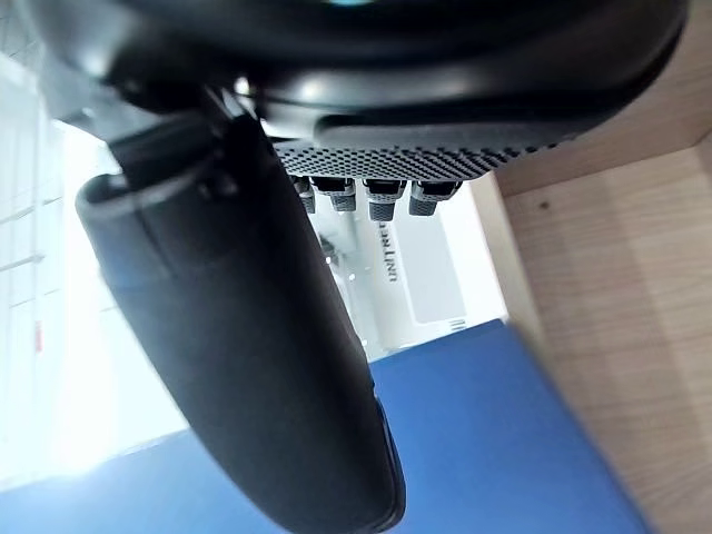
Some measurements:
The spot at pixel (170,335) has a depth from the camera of 0.05 m.
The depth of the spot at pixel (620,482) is 0.17 m.
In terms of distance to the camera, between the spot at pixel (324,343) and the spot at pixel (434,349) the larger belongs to the spot at pixel (434,349).
